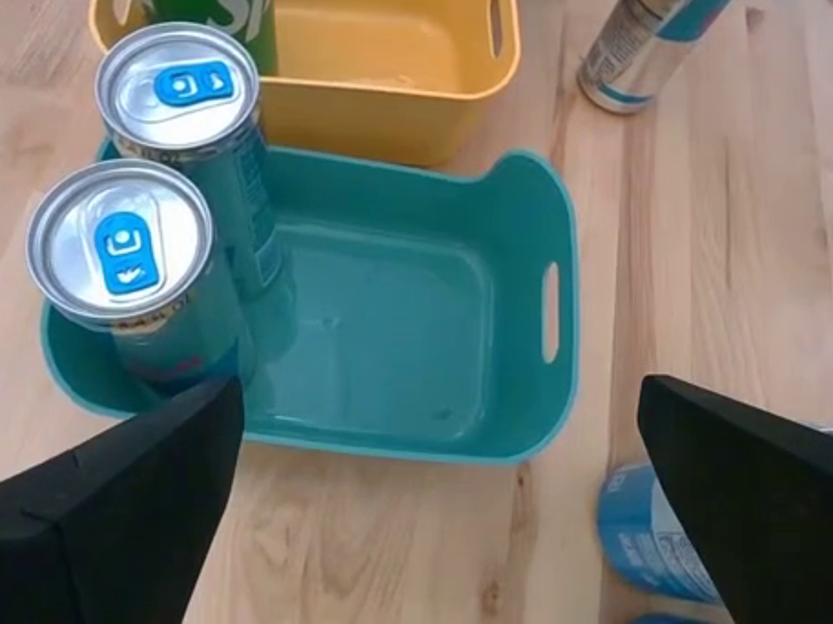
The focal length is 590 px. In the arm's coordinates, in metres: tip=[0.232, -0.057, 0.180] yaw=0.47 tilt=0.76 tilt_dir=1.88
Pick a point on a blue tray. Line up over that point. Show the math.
Blue tray: pixel (405, 374)
Where the gripper would land: (357, 496)
Error right in the picture ≈ 0.023 m
Error up in the picture ≈ 0.061 m
Picture right, in the arm's axes = (cos(yaw), sin(yaw)) = (cos(0.47), sin(0.47)) = (0.892, 0.453)
Picture up, in the arm's axes = (-sin(yaw), cos(yaw)) = (-0.453, 0.892)
Move = error right · picture right + error up · picture up = 0.023 · (0.892, 0.453) + 0.061 · (-0.453, 0.892) = (-0.007, 0.065) m
Goal = tip + move = (0.232, -0.057) + (-0.007, 0.065) = (0.225, 0.008) m
Distance to move = √((-0.007)² + 0.065²) = 0.065 m
Lined up before the move (within 0.02 m)? 0.065 ≥ 0.02, so no
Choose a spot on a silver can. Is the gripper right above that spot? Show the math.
Silver can: pixel (126, 267)
Where the gripper would land: (357, 496)
Error right in the picture ≈ -0.082 m
Error up in the picture ≈ 0.052 m
Picture right, in the arm's axes = (cos(yaw), sin(yaw)) = (cos(0.47), sin(0.47)) = (0.892, 0.453)
Picture up, in the arm's axes = (-sin(yaw), cos(yaw)) = (-0.453, 0.892)
Move = error right · picture right + error up · picture up = -0.082 · (0.892, 0.453) + 0.052 · (-0.453, 0.892) = (-0.097, 0.009) m
Goal = tip + move = (0.232, -0.057) + (-0.097, 0.009) = (0.135, -0.048) m
Distance to move = √((-0.097)² + 0.009²) = 0.097 m
Lined up (within 0.02 m)? 0.097 ≥ 0.02, so no
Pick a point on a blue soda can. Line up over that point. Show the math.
Blue soda can: pixel (673, 0)
Where the gripper would land: (357, 496)
Error right in the picture ≈ 0.156 m
Error up in the picture ≈ 0.249 m
Picture right, in the arm's axes = (cos(yaw), sin(yaw)) = (cos(0.47), sin(0.47)) = (0.892, 0.453)
Picture up, in the arm's axes = (-sin(yaw), cos(yaw)) = (-0.453, 0.892)
Move = error right · picture right + error up · picture up = 0.156 · (0.892, 0.453) + 0.249 · (-0.453, 0.892) = (0.026, 0.293) m
Goal = tip + move = (0.232, -0.057) + (0.026, 0.293) = (0.258, 0.236) m
Distance to move = √(0.026² + 0.293²) = 0.294 m
Lined up before the move (within 0.02 m)? 0.294 ≥ 0.02, so no
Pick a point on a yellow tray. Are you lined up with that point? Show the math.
Yellow tray: pixel (398, 37)
Where the gripper would land: (357, 496)
Error right in the picture ≈ 0.018 m
Error up in the picture ≈ 0.290 m
Picture right, in the arm's axes = (cos(yaw), sin(yaw)) = (cos(0.47), sin(0.47)) = (0.892, 0.453)
Picture up, in the arm's axes = (-sin(yaw), cos(yaw)) = (-0.453, 0.892)
Move = error right · picture right + error up · picture up = 0.018 · (0.892, 0.453) + 0.290 · (-0.453, 0.892) = (-0.115, 0.267) m
Goal = tip + move = (0.232, -0.057) + (-0.115, 0.267) = (0.117, 0.210) m
Distance to move = √((-0.115)² + 0.267²) = 0.291 m
Lined up (within 0.02 m)? 0.291 ≥ 0.02, so no
